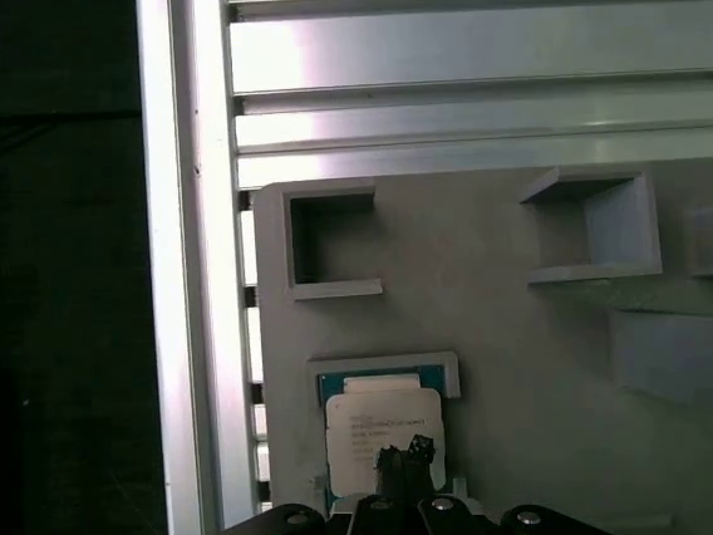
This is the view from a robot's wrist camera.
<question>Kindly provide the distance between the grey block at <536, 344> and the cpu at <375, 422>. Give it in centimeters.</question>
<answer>My estimate is 7.3 cm.</answer>
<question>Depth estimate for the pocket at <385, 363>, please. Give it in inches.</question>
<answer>Roughly 7.4 in.</answer>
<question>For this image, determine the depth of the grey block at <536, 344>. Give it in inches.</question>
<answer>Somewhere near 7.8 in.</answer>
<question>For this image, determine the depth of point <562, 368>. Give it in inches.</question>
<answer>About 7.8 in from the camera.</answer>
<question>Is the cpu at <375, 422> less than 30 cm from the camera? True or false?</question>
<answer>True.</answer>
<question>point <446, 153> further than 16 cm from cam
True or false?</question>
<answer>True.</answer>
